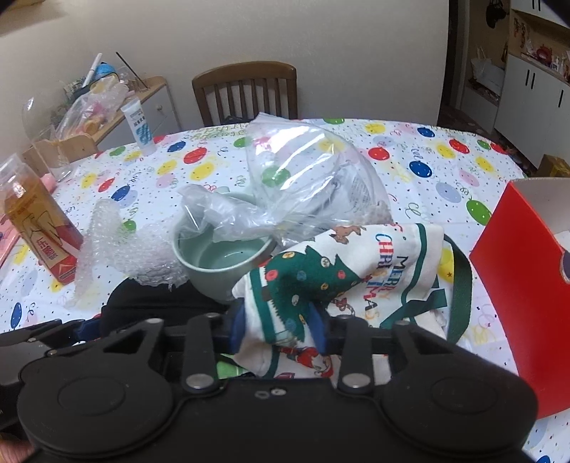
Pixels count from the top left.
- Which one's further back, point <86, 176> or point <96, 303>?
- point <86, 176>
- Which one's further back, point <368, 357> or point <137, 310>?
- point <137, 310>
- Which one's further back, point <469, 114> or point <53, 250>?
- point <469, 114>
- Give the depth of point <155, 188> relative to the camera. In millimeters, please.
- 389 millimetres
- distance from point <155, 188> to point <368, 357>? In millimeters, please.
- 410 millimetres
